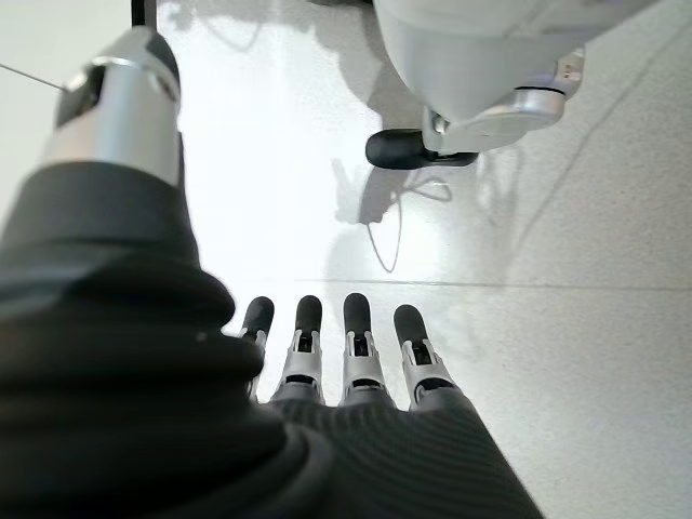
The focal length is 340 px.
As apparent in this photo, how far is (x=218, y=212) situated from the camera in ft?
2.088

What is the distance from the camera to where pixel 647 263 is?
59.0 centimetres

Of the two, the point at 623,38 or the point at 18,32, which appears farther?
the point at 623,38

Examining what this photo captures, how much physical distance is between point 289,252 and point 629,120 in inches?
24.41

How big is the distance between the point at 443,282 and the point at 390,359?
170 millimetres

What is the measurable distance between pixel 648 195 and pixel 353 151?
0.504 meters

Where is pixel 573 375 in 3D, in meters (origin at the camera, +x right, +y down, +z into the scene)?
(0.434, 0.235, 0.599)

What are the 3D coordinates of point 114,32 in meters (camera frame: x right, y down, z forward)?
(-0.328, -0.325, 0.540)

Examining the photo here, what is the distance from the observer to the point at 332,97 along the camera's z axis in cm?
62.2

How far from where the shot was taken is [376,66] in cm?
61.9

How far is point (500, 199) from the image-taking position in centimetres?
61.0

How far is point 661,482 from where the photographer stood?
58.9 cm

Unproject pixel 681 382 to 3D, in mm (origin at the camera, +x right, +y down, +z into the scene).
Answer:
(618, 245, 591)

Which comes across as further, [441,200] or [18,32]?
[441,200]

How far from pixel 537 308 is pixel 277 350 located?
1.549 ft

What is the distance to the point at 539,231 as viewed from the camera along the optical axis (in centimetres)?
60.6

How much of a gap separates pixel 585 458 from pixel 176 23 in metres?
1.072

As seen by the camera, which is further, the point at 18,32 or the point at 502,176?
the point at 502,176

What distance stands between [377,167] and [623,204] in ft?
1.374

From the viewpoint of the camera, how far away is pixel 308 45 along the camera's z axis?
62.2 cm

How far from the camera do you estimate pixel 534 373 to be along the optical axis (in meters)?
0.602
